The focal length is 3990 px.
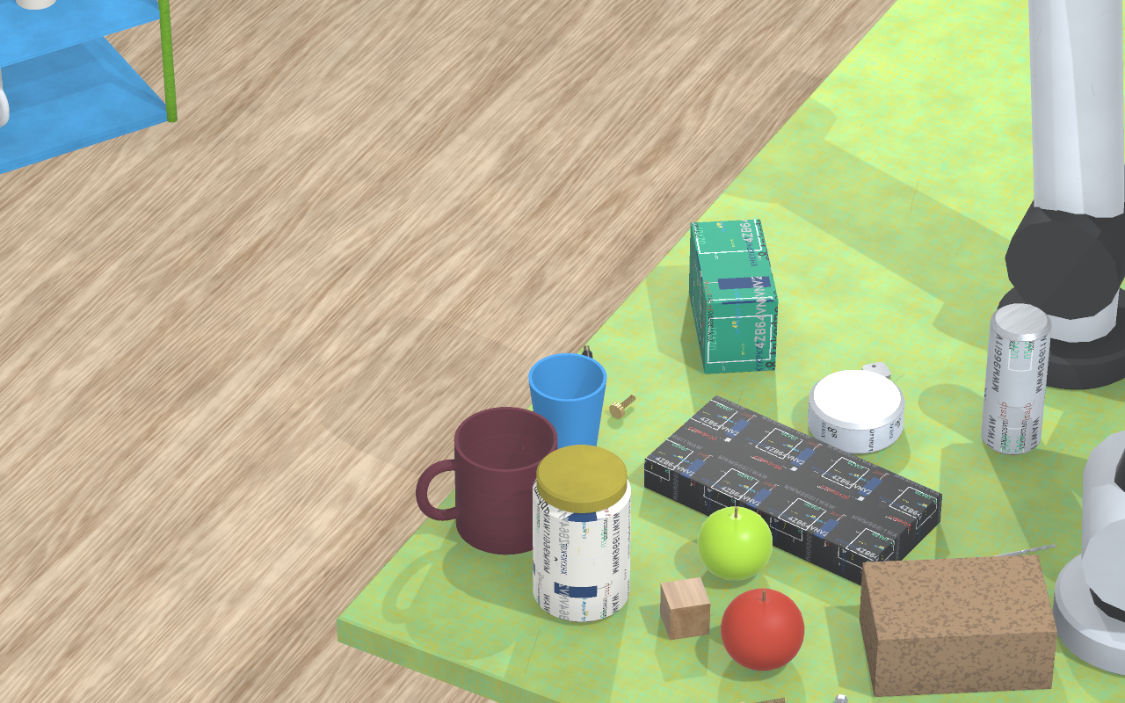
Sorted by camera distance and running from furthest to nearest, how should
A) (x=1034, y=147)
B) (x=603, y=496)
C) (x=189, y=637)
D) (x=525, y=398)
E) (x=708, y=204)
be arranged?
(x=708, y=204) → (x=525, y=398) → (x=189, y=637) → (x=1034, y=147) → (x=603, y=496)

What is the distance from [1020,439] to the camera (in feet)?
11.530

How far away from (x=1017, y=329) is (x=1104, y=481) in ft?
0.759

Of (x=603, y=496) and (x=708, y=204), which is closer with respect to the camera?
(x=603, y=496)

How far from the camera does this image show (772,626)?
3.264 m

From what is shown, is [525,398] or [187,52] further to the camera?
[187,52]

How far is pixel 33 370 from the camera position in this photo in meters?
4.686

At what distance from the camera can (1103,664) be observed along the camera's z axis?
3297mm

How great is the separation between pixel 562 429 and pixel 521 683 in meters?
0.272

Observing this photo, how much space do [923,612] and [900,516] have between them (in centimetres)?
16.4

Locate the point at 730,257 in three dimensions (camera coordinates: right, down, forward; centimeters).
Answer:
(15.3, -8.5, 362.6)

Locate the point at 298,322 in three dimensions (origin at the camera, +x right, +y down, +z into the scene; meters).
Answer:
(-0.315, -0.034, 4.760)

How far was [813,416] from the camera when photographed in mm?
3533

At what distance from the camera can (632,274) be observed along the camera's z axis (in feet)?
15.870

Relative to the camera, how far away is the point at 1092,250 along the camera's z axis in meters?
3.512

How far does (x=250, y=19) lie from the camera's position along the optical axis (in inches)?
208.18

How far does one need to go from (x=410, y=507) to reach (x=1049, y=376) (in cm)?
109.2

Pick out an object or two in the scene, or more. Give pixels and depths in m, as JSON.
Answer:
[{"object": "mug", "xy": [493, 478], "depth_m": 3.371}, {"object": "cup", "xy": [569, 396], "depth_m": 3.516}]
